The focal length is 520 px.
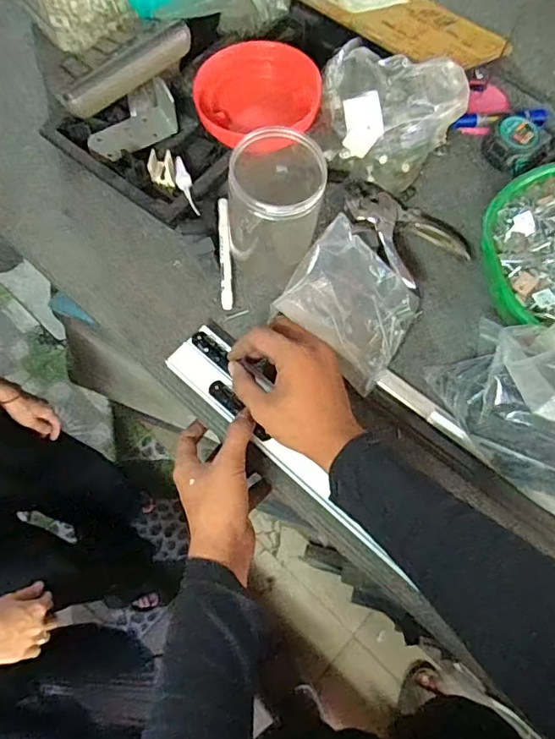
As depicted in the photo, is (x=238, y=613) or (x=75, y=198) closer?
(x=238, y=613)

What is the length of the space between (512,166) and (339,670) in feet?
4.43

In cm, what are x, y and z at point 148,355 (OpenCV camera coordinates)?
(-14.1, -1.5, 57.1)

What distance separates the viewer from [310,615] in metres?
1.50

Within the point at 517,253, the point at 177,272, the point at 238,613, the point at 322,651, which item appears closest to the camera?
the point at 238,613

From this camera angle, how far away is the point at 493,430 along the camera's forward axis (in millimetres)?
481

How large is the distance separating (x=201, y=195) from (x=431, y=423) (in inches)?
14.38

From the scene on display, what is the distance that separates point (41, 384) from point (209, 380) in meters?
1.46

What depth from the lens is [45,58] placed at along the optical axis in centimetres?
74.1

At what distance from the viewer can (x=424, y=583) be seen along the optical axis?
0.42 m

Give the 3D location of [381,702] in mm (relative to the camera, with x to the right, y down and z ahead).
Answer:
(282, 898, 1409)

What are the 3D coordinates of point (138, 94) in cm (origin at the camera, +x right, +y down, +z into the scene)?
(-17.7, -35.0, 66.4)

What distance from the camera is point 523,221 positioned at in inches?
21.90

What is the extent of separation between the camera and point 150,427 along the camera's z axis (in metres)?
1.71

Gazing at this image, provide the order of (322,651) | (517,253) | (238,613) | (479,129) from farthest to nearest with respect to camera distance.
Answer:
(322,651)
(479,129)
(517,253)
(238,613)

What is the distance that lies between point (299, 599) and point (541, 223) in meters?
1.28

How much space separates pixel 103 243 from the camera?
2.070 feet

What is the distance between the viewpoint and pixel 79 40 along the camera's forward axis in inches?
28.44

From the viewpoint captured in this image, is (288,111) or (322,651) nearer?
(288,111)

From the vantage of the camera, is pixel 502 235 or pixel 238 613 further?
pixel 502 235

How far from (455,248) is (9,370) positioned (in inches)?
65.75

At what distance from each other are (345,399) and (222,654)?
9.43 inches

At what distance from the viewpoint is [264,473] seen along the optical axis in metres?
0.54
